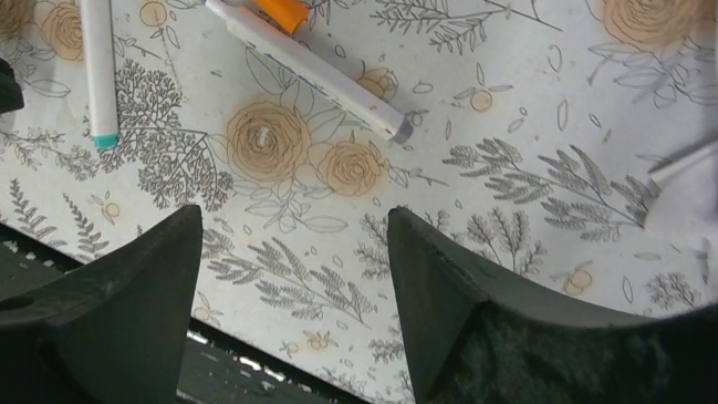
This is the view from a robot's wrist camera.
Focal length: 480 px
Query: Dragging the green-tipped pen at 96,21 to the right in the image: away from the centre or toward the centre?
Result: toward the centre
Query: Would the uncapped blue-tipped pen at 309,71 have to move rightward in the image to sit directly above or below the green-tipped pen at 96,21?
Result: no
